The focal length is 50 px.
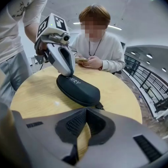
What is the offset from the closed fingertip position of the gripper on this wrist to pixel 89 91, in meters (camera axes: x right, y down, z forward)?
(0.015, -0.033, 0.000)

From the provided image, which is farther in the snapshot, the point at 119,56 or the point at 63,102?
the point at 119,56

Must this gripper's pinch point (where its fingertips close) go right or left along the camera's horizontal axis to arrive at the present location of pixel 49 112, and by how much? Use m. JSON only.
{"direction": "left", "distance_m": 0.089}

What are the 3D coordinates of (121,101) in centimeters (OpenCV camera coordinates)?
(15.2, 7.2, 16.4)

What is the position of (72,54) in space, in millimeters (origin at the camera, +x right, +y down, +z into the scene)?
(-44, -111, 165)

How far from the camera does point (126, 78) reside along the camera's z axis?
2248 millimetres

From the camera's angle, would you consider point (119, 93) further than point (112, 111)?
Yes

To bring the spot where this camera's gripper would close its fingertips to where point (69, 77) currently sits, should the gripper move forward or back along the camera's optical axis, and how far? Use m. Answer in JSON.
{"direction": "forward", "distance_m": 0.032}

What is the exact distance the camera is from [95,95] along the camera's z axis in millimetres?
107

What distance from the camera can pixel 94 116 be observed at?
0.080 meters

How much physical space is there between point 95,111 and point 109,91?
0.152 meters

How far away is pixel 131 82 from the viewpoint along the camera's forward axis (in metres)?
1.921

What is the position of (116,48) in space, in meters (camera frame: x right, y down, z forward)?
(0.299, -0.321, 0.340)

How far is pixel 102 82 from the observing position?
25.6cm

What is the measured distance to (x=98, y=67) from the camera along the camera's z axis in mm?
378

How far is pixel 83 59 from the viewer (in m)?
0.287

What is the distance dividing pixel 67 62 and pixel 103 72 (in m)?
0.310

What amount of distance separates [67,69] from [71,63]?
31 mm

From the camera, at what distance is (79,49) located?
47.8 cm

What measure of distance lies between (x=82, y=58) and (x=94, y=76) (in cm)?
12.7

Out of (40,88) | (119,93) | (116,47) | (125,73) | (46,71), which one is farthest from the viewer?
(125,73)

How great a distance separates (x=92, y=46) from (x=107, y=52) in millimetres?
167

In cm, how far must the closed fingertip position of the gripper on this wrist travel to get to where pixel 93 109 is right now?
2.6

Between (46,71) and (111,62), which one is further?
(111,62)

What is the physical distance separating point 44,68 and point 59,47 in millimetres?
274

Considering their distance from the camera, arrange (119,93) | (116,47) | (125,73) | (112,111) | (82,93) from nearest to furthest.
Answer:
(82,93)
(112,111)
(119,93)
(116,47)
(125,73)

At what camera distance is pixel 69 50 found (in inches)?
6.42
